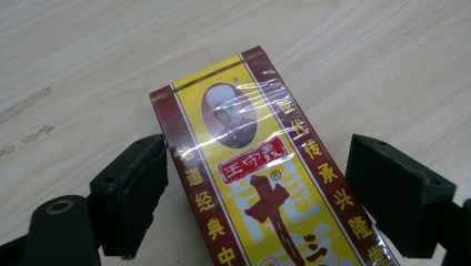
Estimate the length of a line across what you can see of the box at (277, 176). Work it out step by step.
Real size ≈ 5.9 cm
Opposite edges: (194, 213), (328, 154)
Size in the image = √((328 − 194)² + (213 − 154)²) = 146 px
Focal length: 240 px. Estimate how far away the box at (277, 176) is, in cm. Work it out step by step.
Depth = focal length × real size ÷ size in the image = 240 × 5.9 ÷ 146 = 9.7 cm
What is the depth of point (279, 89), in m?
0.109
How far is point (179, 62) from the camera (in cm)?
15.0
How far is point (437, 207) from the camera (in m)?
0.063
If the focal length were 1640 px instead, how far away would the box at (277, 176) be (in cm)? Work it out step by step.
Depth = focal length × real size ÷ size in the image = 1640 × 5.9 ÷ 146 = 66.3 cm
